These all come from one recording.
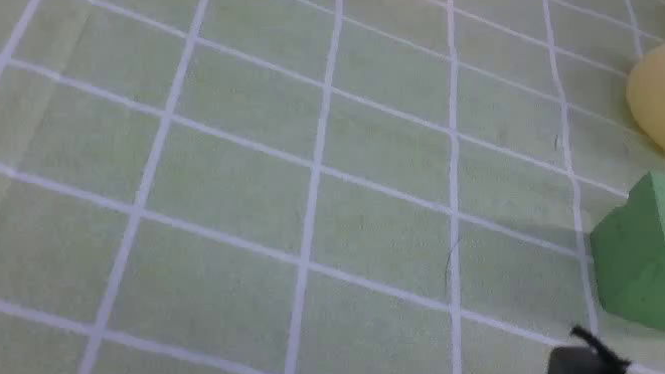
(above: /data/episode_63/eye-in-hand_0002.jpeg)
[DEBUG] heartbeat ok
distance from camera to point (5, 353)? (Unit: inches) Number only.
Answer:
8.1
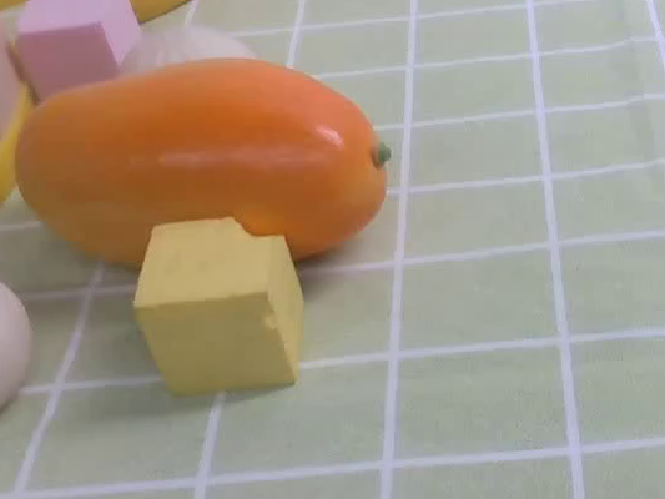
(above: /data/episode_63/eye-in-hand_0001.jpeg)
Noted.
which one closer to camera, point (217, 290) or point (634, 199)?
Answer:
point (217, 290)
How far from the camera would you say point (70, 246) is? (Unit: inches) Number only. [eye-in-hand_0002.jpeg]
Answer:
9.1
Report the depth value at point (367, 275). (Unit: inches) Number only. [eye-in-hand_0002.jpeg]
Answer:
10.3
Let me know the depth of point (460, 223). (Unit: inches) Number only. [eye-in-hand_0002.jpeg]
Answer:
11.5
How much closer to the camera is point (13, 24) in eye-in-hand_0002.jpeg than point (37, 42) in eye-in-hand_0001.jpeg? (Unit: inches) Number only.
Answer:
6.0
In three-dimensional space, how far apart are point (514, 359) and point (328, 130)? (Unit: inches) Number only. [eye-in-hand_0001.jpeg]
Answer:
3.2
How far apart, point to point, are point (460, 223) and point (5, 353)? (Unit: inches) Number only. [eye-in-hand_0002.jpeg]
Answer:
5.7
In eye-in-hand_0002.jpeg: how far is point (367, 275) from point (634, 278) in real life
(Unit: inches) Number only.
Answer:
3.4
